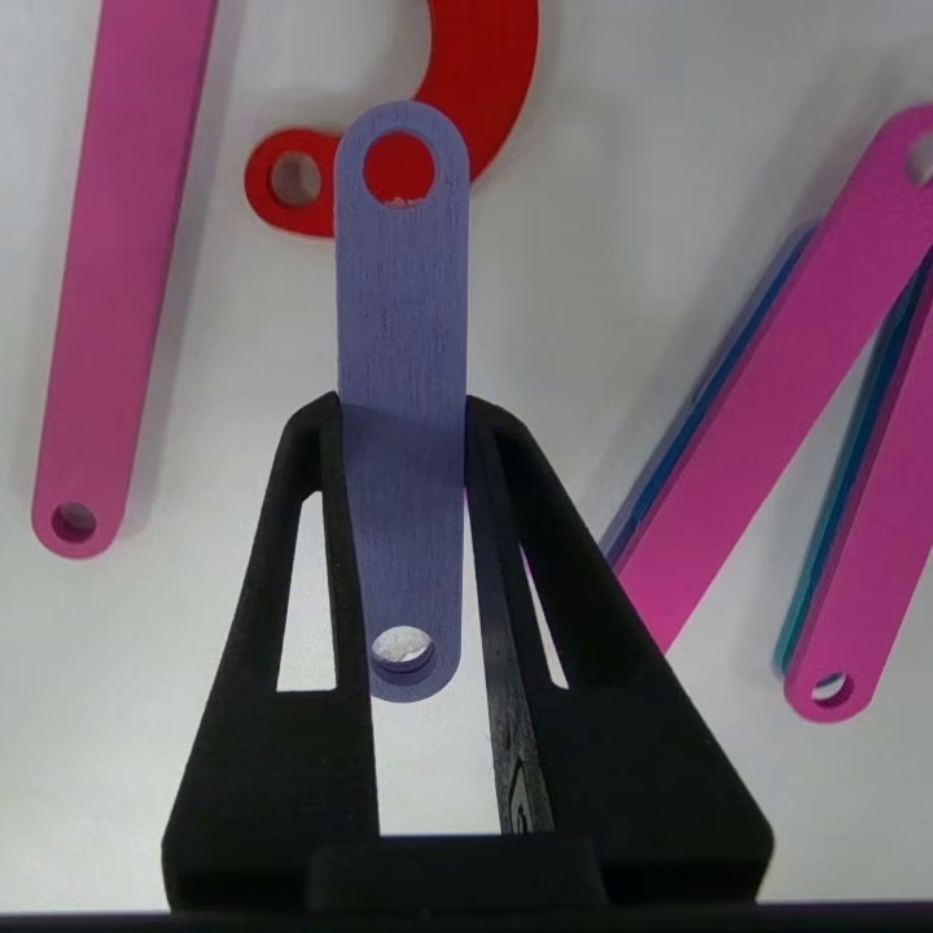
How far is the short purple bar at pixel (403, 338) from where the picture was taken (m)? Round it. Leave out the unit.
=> 0.12
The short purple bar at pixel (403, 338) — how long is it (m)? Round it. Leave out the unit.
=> 0.09
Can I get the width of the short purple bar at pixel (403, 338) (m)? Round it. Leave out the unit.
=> 0.02
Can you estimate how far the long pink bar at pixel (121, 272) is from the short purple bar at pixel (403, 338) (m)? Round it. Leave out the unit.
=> 0.06
